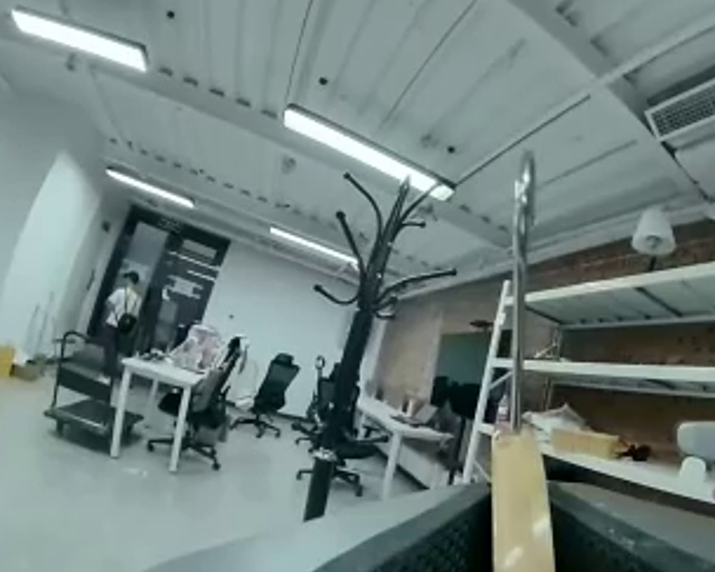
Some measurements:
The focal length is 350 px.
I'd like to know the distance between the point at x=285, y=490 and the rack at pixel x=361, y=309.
They're about 275.8 cm apart.
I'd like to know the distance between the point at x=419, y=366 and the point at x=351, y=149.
They're about 318.8 cm apart.
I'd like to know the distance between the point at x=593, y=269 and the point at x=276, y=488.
They're about 326.3 cm apart.
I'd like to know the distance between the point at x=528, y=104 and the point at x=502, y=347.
They're about 159.4 cm apart.
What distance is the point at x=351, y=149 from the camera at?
Approximately 235.5 cm.
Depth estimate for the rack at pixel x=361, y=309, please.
92.6 cm from the camera.
